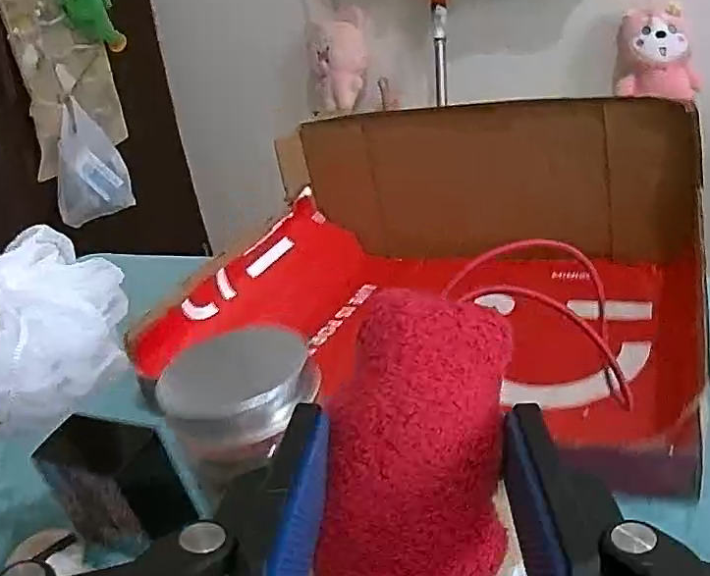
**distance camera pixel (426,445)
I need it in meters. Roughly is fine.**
about 0.11 m

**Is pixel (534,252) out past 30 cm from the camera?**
yes

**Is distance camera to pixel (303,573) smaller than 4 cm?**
no

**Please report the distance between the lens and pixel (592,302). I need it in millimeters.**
about 428 mm

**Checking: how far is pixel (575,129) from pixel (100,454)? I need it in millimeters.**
about 398 mm

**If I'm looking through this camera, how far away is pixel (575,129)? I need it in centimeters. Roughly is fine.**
about 44 cm

